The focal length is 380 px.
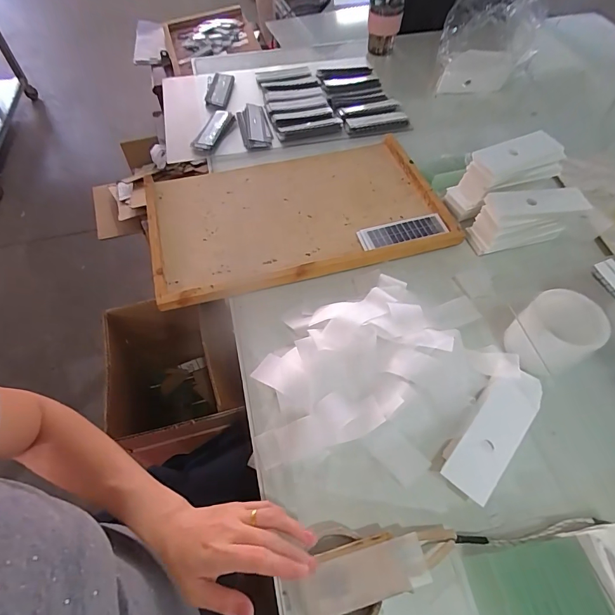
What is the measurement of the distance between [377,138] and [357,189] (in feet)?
0.596

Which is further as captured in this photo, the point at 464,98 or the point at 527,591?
the point at 464,98

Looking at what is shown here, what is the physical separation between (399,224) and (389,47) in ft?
2.417

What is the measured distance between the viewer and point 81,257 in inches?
68.13

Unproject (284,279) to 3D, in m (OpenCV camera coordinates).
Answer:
(-0.036, -0.042, 0.585)

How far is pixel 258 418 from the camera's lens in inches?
18.68

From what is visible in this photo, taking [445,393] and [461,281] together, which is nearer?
[445,393]

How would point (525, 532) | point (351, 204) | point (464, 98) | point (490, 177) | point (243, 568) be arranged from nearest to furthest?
point (243, 568) → point (525, 532) → point (490, 177) → point (351, 204) → point (464, 98)

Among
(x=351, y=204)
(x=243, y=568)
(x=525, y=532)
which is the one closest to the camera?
(x=243, y=568)

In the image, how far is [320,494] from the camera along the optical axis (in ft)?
1.420

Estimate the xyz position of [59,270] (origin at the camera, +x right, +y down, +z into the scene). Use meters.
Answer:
(-1.148, -0.172, 1.747)

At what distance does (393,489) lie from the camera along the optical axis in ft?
1.421

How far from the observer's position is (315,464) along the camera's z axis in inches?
17.43

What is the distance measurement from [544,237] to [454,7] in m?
0.830

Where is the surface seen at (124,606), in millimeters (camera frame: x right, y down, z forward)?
(-151, 246, 305)

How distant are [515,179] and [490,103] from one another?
1.467 ft

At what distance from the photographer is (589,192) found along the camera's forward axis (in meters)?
0.716

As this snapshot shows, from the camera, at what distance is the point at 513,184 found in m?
0.627

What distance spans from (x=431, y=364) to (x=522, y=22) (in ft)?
3.292

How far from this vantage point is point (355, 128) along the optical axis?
2.725 feet

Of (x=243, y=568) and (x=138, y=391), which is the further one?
(x=138, y=391)

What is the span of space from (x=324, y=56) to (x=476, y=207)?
0.664 meters

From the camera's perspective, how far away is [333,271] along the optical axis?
0.601 metres
